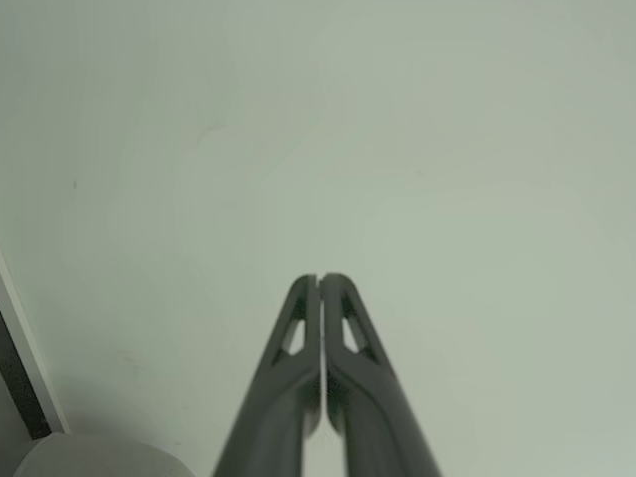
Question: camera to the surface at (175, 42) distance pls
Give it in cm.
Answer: Roughly 51.4 cm.

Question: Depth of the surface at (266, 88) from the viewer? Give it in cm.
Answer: Around 53.6 cm.

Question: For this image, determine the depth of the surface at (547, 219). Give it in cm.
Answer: The surface at (547, 219) sits about 60.3 cm away.

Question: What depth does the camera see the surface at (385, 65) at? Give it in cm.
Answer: The surface at (385, 65) sits about 52.2 cm away.

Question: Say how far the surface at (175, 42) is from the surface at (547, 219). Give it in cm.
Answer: About 47.7 cm, straight-line.

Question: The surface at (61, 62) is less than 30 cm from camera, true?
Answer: No.

